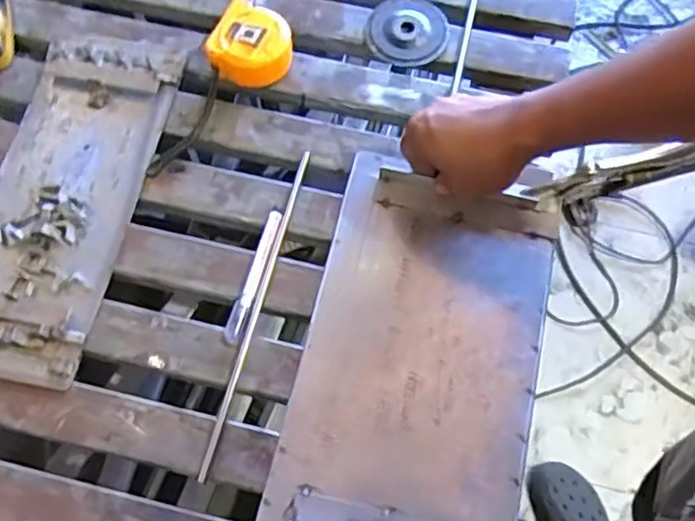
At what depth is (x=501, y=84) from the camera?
70.6cm

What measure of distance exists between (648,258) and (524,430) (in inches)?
44.88

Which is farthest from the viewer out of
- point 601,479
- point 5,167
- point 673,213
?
point 673,213

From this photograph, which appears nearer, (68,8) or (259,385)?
(259,385)

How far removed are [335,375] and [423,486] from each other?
0.381 ft

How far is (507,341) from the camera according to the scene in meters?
0.585

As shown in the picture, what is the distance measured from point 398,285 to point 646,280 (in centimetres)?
111.6

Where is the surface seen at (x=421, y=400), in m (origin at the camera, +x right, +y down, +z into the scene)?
(0.063, 0.119, 0.564)

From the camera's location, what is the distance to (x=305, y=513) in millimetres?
529

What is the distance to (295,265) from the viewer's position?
0.616 meters

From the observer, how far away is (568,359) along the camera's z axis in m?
1.461

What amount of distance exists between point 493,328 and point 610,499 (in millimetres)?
979

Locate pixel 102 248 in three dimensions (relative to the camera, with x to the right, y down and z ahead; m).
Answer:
(-0.222, -0.011, 0.608)

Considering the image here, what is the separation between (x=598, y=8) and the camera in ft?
6.044

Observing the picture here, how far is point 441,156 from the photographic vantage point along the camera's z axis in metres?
0.547

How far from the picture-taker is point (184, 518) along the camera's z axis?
0.531 m

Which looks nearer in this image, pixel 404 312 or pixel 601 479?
pixel 404 312

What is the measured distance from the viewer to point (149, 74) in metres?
0.672

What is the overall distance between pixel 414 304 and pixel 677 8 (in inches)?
64.66

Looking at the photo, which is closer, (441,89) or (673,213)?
(441,89)

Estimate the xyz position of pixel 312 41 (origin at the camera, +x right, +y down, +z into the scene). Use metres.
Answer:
(-0.037, -0.233, 0.716)

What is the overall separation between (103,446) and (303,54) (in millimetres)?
427

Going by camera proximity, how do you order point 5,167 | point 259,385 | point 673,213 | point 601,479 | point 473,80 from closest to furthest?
point 259,385 < point 5,167 < point 473,80 < point 601,479 < point 673,213
